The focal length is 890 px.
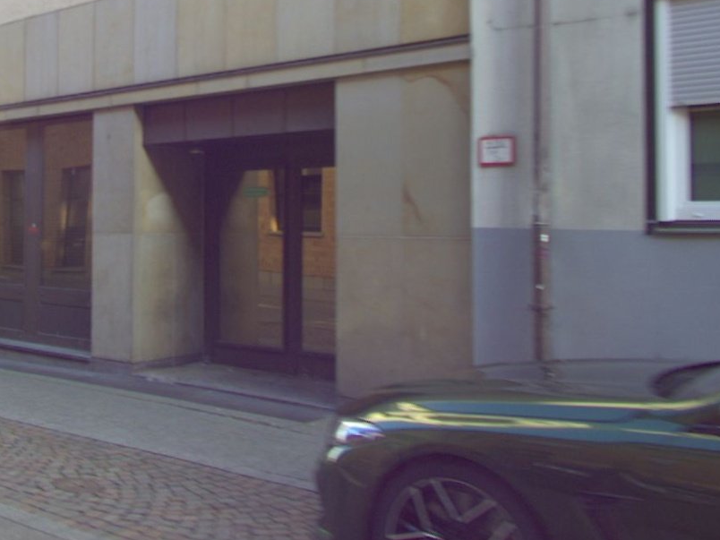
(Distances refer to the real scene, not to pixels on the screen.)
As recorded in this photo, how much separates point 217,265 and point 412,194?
127 inches

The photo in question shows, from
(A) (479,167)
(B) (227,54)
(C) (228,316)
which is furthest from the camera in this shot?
(C) (228,316)

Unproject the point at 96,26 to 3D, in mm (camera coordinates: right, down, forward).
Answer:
(-2714, -2469, 8876)

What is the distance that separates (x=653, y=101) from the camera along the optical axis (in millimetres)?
6202

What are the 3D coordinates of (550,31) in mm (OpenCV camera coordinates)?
(1251, -1569, 6362)

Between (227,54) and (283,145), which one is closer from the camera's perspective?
(227,54)

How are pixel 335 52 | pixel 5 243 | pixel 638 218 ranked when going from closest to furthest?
1. pixel 638 218
2. pixel 335 52
3. pixel 5 243

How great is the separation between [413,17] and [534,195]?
163 cm

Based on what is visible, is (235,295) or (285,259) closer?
(285,259)

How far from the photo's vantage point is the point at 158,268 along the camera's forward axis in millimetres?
9011

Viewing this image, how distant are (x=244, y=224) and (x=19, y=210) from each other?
283cm

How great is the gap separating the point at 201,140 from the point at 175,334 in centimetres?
211

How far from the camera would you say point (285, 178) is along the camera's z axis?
29.7ft

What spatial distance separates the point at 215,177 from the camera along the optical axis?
9.48m

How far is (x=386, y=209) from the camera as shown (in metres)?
7.21

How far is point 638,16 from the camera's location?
617 centimetres

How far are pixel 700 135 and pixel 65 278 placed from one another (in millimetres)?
6677

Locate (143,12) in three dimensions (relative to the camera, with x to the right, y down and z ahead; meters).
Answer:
(-2.12, -2.49, 8.54)

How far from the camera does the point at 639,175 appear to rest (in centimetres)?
623

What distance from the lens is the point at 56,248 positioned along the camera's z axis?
33.1ft

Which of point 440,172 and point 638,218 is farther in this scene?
point 440,172

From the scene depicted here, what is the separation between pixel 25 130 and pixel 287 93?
3762mm

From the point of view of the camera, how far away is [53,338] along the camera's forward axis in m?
9.60
